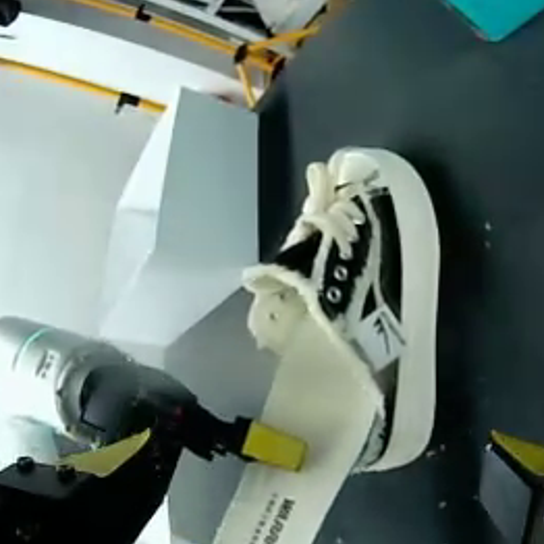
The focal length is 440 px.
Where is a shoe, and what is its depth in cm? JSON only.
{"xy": [356, 268], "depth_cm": 29.8}
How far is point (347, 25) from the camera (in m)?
0.510
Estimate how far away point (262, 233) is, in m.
0.575
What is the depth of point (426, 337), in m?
0.309
